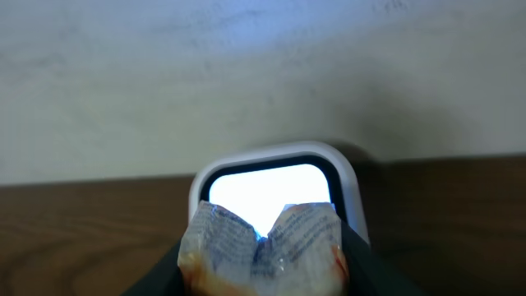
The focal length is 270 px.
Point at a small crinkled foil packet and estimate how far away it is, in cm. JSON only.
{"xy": [234, 262], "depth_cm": 7.2}
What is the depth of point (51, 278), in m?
0.236
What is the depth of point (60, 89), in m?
0.186
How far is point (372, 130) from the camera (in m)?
0.184
